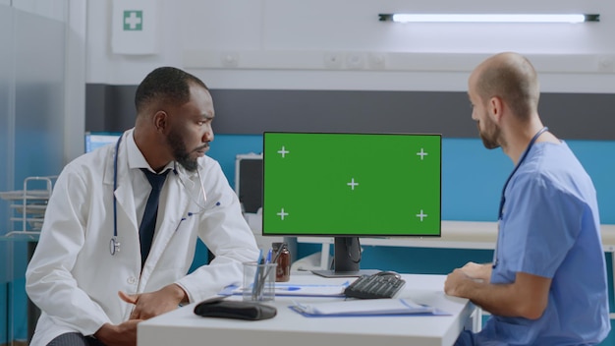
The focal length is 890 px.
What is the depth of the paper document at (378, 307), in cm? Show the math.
Opposite edges: (291, 309), (432, 306)
Physical size across the line of sight: about 29.5 cm
Apparent size = sqrt((432 - 291)^2 + (309 - 306)^2) = 141 px
Distance from the camera = focal length * physical size / apparent size = 890 * 29.5 / 141 = 186.2 cm
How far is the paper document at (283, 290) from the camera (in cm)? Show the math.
Opposite edges: (221, 290), (344, 289)
Physical size across the line of sight: about 30.9 cm
Apparent size = sqrt((344 - 221)^2 + (290 - 289)^2) = 123 px
Distance from the camera = focal length * physical size / apparent size = 890 * 30.9 / 123 = 223.6 cm
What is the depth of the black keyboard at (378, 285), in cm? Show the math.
Opposite edges: (346, 286), (404, 284)
Physical size across the line of sight: about 14.2 cm
Apparent size = sqrt((404 - 346)^2 + (286 - 284)^2) = 58 px
Distance from the camera = focal length * physical size / apparent size = 890 * 14.2 / 58 = 217.9 cm
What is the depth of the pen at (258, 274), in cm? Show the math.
Opposite edges: (262, 250), (253, 300)
Physical size across the line of sight: about 11.6 cm
Apparent size = sqrt((262 - 253)^2 + (300 - 250)^2) = 51 px
Distance from the camera = focal length * physical size / apparent size = 890 * 11.6 / 51 = 202.4 cm
